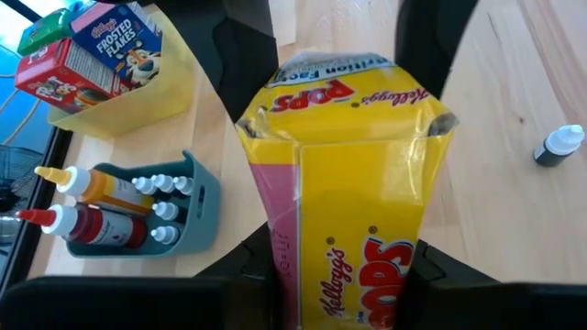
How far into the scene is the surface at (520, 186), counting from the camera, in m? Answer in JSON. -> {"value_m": 0.236}
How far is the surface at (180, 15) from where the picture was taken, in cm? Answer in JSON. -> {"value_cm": 7.6}
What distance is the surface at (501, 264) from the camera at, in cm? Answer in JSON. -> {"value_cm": 22.2}
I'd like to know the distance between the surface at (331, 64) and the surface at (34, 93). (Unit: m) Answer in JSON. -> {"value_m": 0.423}
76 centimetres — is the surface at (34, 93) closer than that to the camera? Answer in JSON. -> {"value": true}
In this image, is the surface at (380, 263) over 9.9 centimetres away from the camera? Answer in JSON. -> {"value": false}
